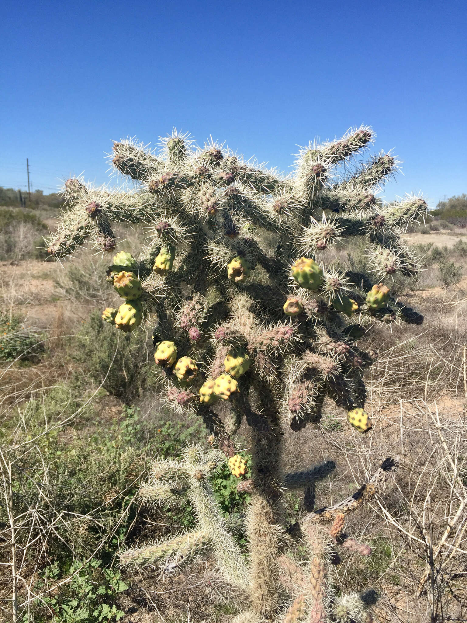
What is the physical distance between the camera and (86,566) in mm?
2805

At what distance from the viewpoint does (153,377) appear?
5.51m

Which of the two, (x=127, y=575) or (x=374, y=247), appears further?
(x=127, y=575)

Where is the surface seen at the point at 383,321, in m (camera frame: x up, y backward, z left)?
(-0.04, -1.55, -0.64)

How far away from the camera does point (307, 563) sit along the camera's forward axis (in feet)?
7.16

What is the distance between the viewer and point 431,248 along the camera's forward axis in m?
13.3

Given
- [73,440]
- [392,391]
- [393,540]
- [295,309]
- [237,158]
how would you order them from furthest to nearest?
[392,391], [73,440], [393,540], [237,158], [295,309]

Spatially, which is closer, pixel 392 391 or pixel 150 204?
pixel 150 204

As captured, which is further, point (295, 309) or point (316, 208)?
point (316, 208)

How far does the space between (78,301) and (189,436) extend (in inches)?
253

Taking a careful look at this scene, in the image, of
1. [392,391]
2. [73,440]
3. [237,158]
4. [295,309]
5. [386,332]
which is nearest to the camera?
[295,309]

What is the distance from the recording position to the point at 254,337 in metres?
1.42

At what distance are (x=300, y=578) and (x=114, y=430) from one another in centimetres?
330

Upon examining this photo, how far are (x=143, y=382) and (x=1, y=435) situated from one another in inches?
102

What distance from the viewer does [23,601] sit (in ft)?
8.54

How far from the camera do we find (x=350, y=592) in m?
2.64

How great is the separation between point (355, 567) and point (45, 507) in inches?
104

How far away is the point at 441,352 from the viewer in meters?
5.32

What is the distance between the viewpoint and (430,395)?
511 centimetres

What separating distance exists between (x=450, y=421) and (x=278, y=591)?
7.27 ft

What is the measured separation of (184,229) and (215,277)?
0.86ft

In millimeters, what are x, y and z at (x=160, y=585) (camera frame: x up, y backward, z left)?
(-2177, -2885, 577)

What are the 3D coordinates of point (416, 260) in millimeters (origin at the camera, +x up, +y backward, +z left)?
(226, -1599, -808)
